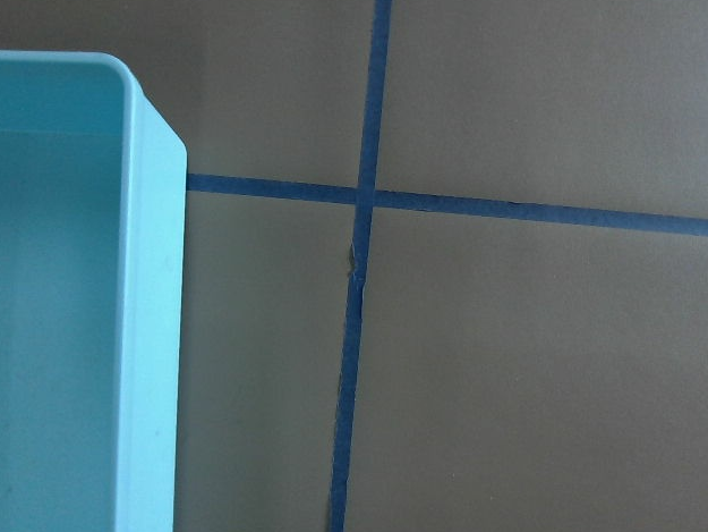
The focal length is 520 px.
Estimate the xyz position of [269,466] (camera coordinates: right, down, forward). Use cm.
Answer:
(-5.1, 12.0, 31.4)

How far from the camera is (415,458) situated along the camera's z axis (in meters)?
0.32

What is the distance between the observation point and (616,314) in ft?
1.04

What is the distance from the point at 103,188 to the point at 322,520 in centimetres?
23.6

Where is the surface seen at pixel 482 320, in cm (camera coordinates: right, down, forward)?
(7.7, 3.3, 31.5)

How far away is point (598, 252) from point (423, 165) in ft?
0.39

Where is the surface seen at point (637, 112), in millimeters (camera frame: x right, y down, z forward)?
(171, -92, 315)

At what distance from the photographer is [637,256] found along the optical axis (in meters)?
0.32

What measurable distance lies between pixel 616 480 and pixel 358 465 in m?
0.16

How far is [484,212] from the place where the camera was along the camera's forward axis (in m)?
0.31

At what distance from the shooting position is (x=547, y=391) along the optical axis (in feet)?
1.04

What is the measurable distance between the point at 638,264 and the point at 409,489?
0.636 ft

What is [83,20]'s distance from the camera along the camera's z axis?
307mm

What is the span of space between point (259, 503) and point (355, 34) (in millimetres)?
285

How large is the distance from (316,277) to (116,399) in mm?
136

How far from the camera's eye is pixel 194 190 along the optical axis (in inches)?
12.21

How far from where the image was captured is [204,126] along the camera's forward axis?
310mm

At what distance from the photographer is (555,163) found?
12.38 inches
